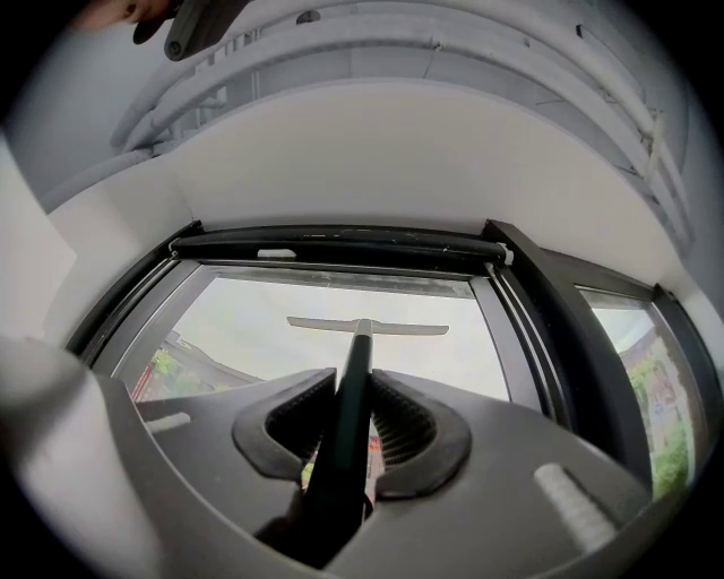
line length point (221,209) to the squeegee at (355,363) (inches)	23
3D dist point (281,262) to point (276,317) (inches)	4
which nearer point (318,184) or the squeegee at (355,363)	squeegee at (355,363)
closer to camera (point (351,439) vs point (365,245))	point (351,439)
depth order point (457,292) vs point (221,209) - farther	point (221,209)
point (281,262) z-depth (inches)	12
